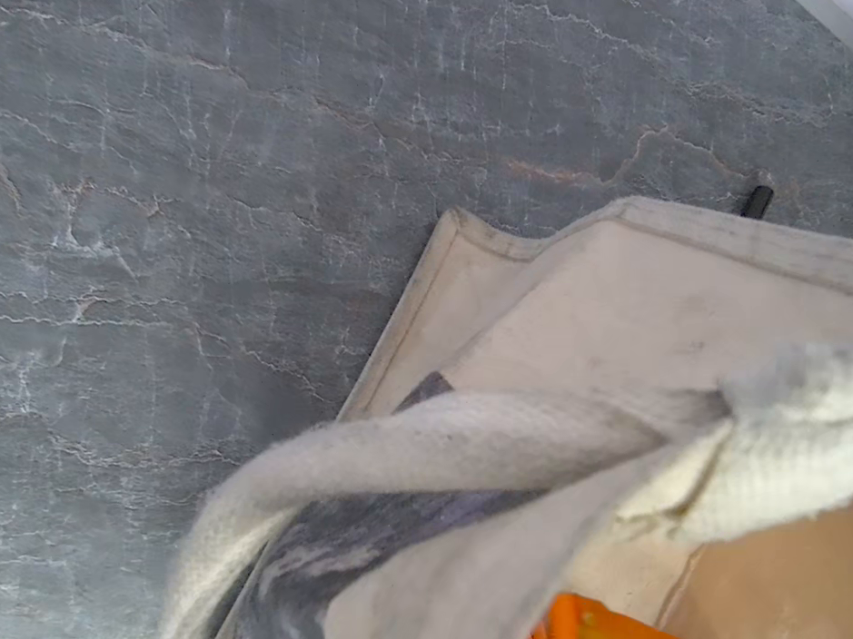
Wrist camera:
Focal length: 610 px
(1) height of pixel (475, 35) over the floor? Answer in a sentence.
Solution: Measured up from the floor, pixel (475, 35) is at 0.0 centimeters.
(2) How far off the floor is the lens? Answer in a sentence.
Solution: The camera is 32.1 centimeters above the floor.
